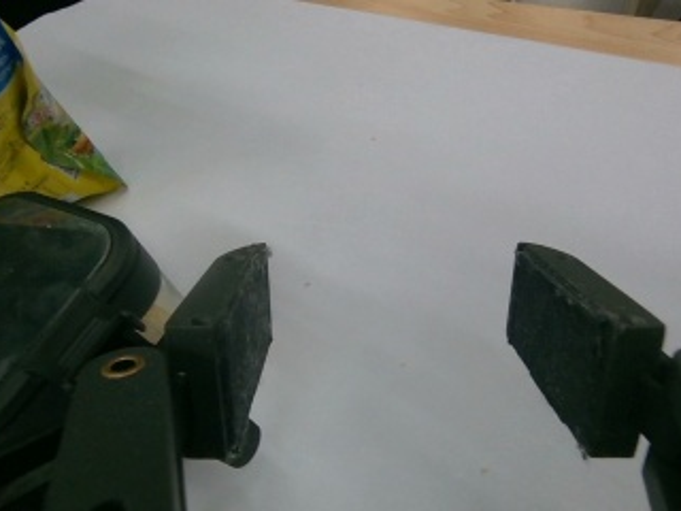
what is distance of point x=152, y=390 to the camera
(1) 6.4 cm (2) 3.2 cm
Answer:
(1) 6.4 cm
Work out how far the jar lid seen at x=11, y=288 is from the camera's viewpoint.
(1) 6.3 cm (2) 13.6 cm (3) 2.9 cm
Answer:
(2) 13.6 cm
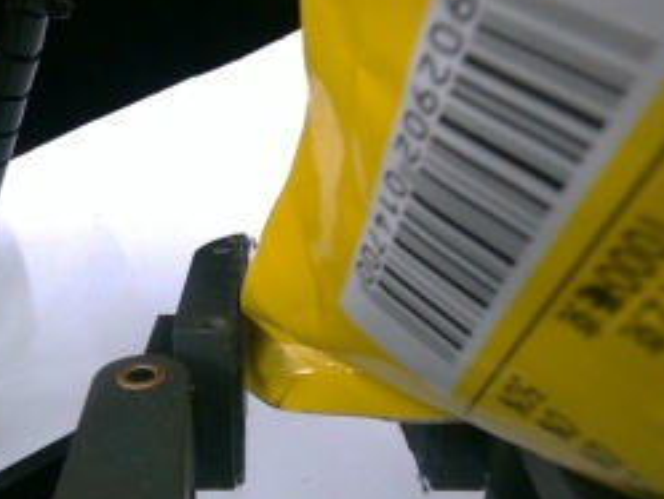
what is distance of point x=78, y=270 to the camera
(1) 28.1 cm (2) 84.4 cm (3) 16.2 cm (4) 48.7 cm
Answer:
(1) 28.1 cm
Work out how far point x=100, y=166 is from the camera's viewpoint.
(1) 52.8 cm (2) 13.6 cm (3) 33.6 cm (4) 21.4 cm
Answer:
(3) 33.6 cm
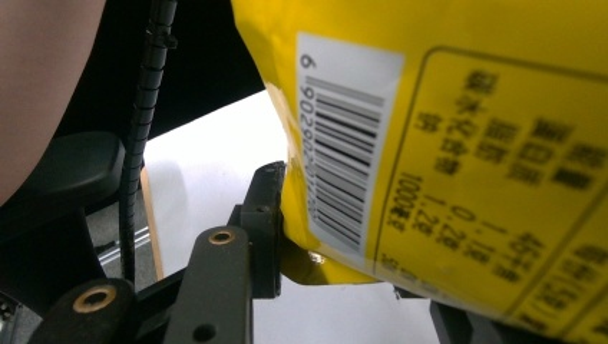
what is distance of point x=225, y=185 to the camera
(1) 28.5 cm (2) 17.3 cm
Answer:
(1) 28.5 cm
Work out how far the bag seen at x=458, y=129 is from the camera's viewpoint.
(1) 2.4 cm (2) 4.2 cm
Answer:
(2) 4.2 cm
